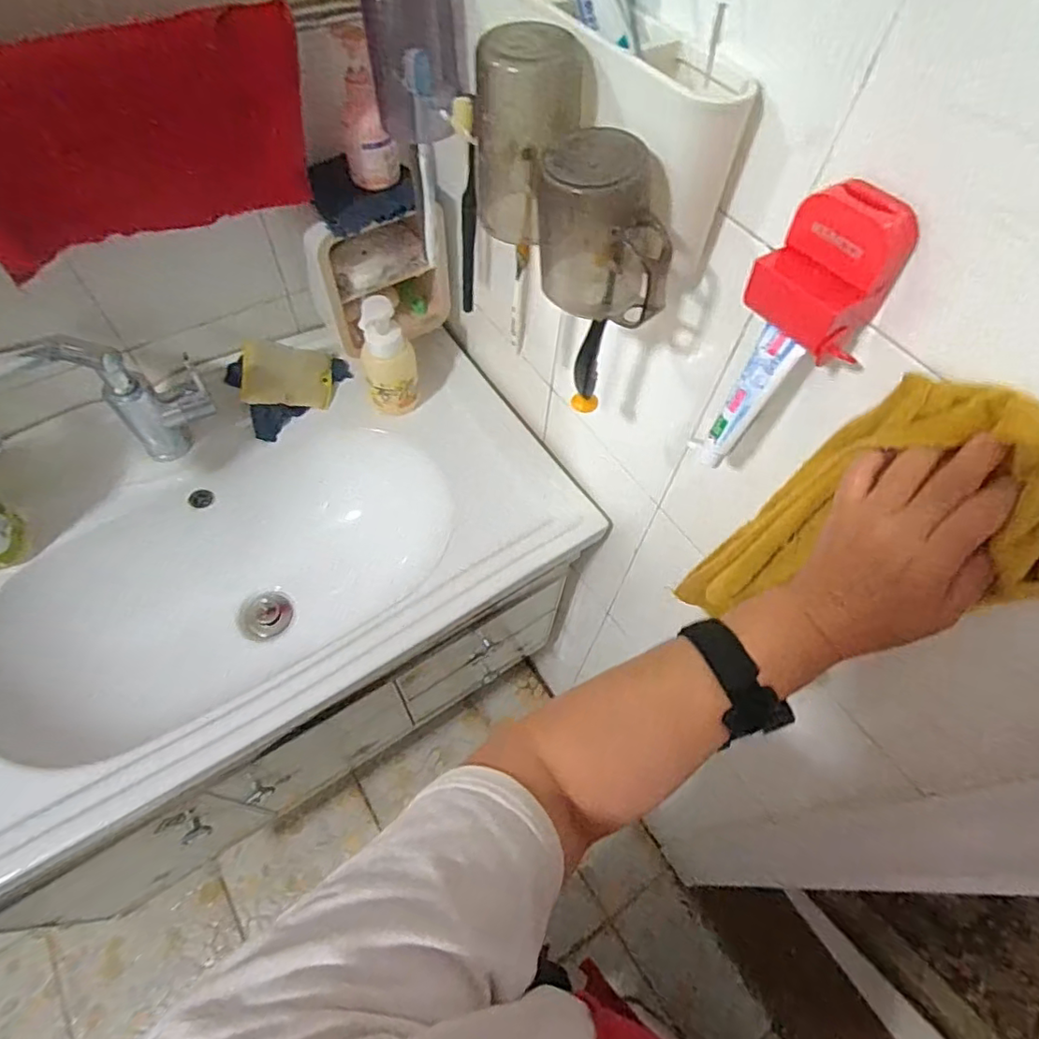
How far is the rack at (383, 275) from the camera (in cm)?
74.4
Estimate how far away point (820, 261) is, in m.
0.303
